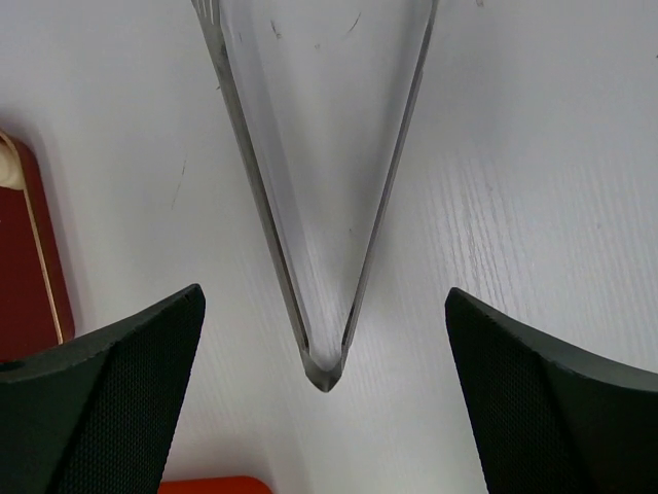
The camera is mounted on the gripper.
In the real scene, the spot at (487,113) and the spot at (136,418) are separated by 22.5 cm, point to point.
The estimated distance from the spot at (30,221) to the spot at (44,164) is 4.0 cm.
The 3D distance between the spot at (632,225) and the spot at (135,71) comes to 31.2 cm.
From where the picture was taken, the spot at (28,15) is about 24.7 cm away.
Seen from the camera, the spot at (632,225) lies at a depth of 23.2 cm.
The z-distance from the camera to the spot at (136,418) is 9.8 cm.
